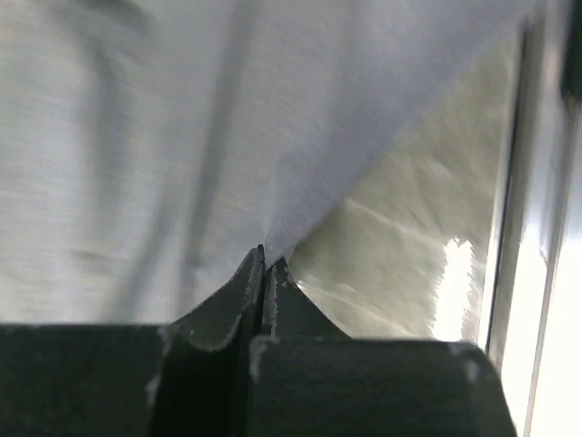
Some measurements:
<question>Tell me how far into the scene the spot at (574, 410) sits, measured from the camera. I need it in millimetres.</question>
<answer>211 mm.</answer>
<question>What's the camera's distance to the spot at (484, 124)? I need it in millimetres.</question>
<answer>202 mm.</answer>
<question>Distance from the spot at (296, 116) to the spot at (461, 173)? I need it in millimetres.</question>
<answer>92 mm.</answer>
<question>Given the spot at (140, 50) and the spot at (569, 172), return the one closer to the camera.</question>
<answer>The spot at (569, 172).</answer>
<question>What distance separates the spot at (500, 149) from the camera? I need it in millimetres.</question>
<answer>202 mm.</answer>
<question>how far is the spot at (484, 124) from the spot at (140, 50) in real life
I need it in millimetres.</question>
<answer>197 mm.</answer>
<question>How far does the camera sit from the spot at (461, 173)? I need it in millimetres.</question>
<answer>208 mm.</answer>
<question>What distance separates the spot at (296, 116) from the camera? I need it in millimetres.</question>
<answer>220 mm.</answer>
